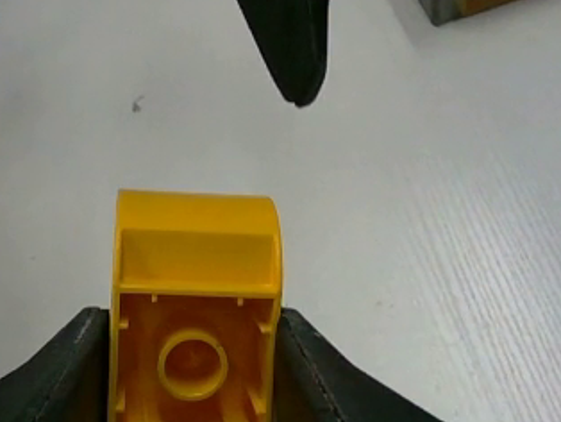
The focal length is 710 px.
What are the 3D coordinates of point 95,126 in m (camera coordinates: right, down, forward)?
(-0.146, -0.067, 0.545)

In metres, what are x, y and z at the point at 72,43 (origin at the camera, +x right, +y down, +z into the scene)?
(-0.182, -0.147, 0.602)

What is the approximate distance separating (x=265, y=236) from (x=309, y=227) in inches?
13.15

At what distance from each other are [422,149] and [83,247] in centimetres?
24.1

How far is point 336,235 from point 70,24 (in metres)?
0.329

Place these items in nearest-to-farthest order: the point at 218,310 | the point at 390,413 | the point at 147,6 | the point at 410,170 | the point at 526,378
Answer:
the point at 390,413 < the point at 218,310 < the point at 526,378 < the point at 410,170 < the point at 147,6

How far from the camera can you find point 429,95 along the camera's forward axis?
1.654ft

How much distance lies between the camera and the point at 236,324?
5.15 inches

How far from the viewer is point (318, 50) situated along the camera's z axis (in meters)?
0.155

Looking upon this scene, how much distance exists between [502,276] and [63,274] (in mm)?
284

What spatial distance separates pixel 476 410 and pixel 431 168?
0.158 metres

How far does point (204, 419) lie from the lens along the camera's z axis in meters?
0.133

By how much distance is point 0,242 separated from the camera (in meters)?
0.502

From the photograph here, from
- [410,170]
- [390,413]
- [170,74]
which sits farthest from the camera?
[170,74]

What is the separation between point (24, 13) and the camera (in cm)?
63.8

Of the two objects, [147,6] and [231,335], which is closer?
[231,335]

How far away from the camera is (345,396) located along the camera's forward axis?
9.5 centimetres

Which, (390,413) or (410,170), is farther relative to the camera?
(410,170)

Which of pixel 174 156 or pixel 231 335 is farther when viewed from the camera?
pixel 174 156

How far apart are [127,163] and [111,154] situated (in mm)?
18

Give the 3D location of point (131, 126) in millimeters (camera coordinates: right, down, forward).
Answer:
(-116, -66, 539)

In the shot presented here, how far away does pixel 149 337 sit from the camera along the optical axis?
0.128 meters

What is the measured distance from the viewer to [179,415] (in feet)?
0.431
